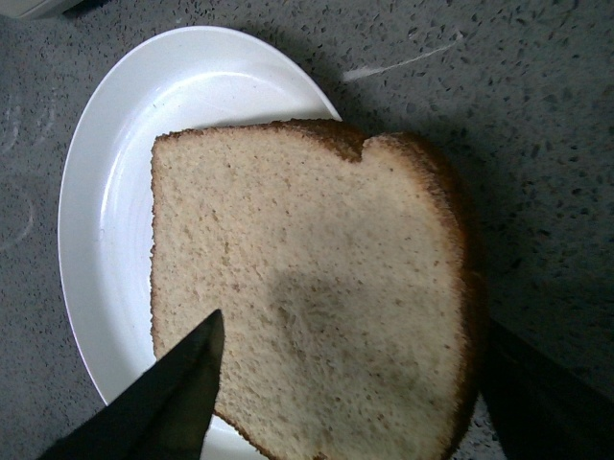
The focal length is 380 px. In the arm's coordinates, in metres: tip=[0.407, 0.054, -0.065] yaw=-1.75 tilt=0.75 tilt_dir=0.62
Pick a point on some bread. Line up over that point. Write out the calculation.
Bread: pixel (307, 279)
Going straight down, the gripper lands at: (337, 320)
Gap right in the picture ≈ -0.011 m
Gap up in the picture ≈ 0.009 m
Picture right, in the arm's axes = (cos(yaw), sin(yaw)) = (cos(-1.75), sin(-1.75)) = (-0.178, -0.984)
Picture up, in the arm's axes = (-sin(yaw), cos(yaw)) = (0.984, -0.178)
Move = gap right · picture right + gap up · picture up = -0.011 · (-0.178, -0.984) + 0.009 · (0.984, -0.178) = (0.011, 0.009) m
New position = tip + move = (0.407, 0.054) + (0.011, 0.009) = (0.418, 0.063) m
Distance to move = √(0.011² + 0.009²) = 0.014 m
Lined up already (within 0.02 m)? 0.014 < 0.02, so yes
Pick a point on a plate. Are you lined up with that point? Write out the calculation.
Plate: pixel (106, 219)
Going straight down, the gripper lands at: (337, 320)
Gap right in the picture ≈ -0.156 m
Gap up in the picture ≈ 0.026 m
Picture right, in the arm's axes = (cos(yaw), sin(yaw)) = (cos(-1.75), sin(-1.75)) = (-0.178, -0.984)
Picture up, in the arm's axes = (-sin(yaw), cos(yaw)) = (0.984, -0.178)
Move = gap right · picture right + gap up · picture up = -0.156 · (-0.178, -0.984) + 0.026 · (0.984, -0.178) = (0.053, 0.149) m
New position = tip + move = (0.407, 0.054) + (0.053, 0.149) = (0.460, 0.203) m
Distance to move = √(0.053² + 0.149²) = 0.158 m
Lined up (within 0.02 m)? 0.158 ≥ 0.02, so no
